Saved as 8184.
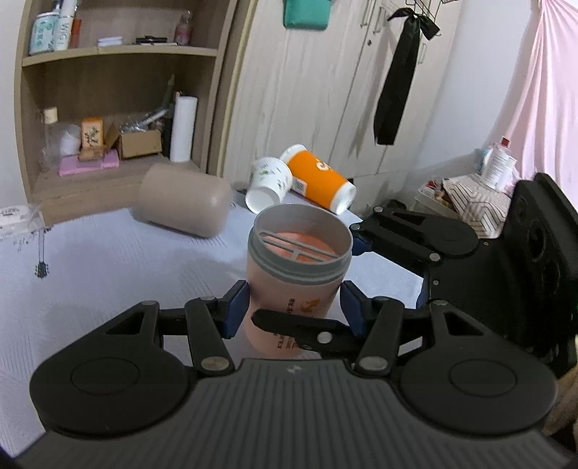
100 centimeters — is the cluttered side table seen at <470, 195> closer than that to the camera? yes
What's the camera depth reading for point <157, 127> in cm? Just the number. 68.3
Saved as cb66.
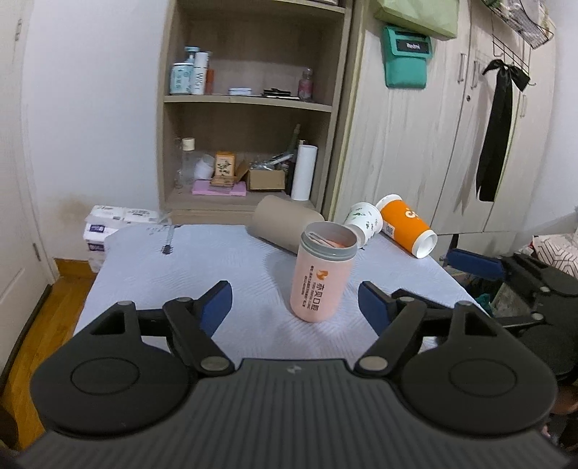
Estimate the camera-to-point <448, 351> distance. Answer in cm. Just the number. 5.8
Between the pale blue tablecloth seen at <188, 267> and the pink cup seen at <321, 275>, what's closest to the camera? pink cup
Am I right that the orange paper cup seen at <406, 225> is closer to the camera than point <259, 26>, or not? yes
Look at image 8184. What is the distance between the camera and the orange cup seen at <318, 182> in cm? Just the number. 46.3
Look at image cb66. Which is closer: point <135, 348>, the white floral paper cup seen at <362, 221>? point <135, 348>
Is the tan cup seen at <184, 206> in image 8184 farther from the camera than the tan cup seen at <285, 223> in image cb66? no
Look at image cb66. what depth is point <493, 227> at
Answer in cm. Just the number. 101.1
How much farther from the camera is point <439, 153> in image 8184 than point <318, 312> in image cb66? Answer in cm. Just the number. 95.1
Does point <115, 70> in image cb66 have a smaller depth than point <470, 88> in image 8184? yes
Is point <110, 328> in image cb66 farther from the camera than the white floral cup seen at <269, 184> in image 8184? no
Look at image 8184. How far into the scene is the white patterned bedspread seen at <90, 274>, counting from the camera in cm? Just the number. 22.6
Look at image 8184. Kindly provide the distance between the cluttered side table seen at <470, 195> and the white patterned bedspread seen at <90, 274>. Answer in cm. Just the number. 82.9
